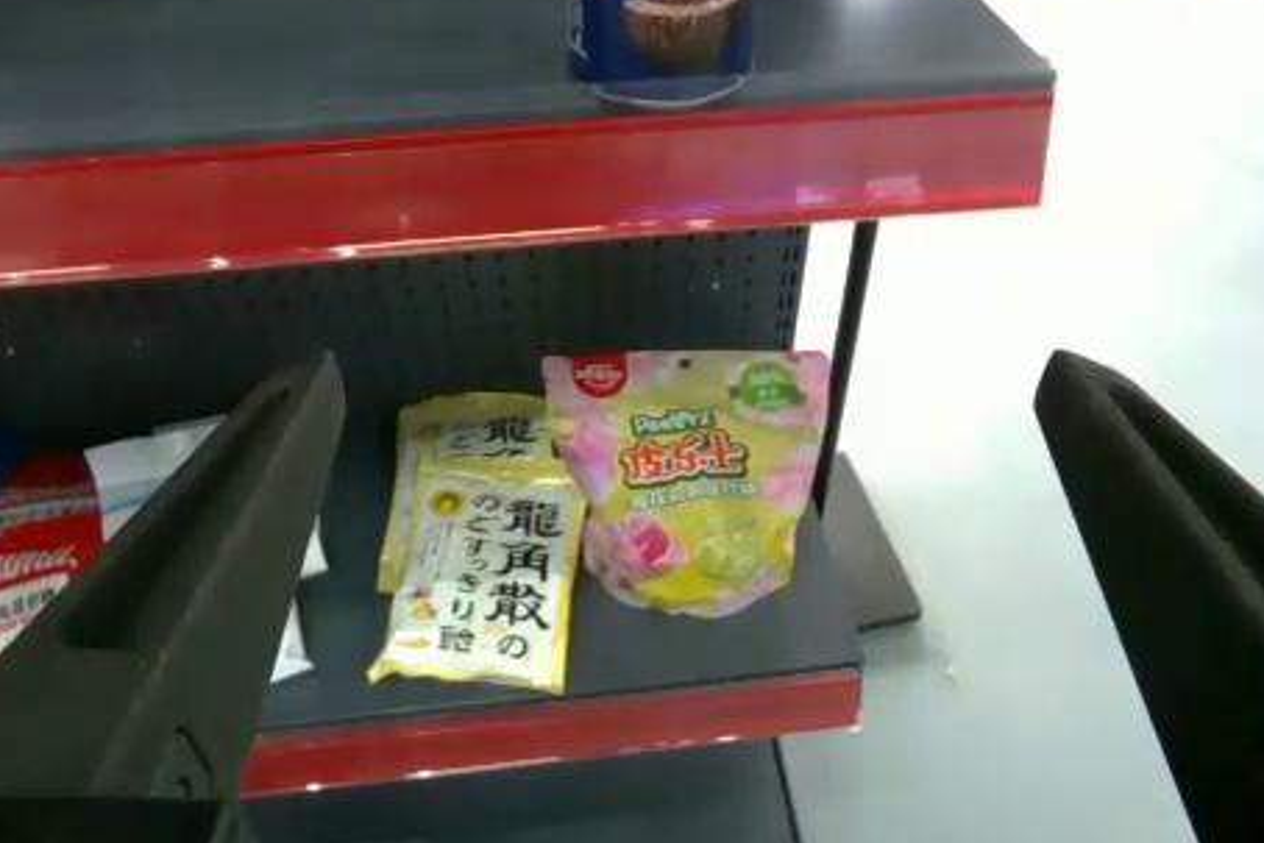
<question>is the yellow bag at (485,568) thinner than 200 mm across
1: Yes 2: No</question>
<answer>1: Yes</answer>
<question>What depth does the camera see the yellow bag at (485,568) at?
1: 2189 mm 2: 1212 mm 3: 671 mm</question>
<answer>3: 671 mm</answer>
<question>the depth at the pink-green bag at (689,471)?
1: 887 mm 2: 601 mm</question>
<answer>2: 601 mm</answer>
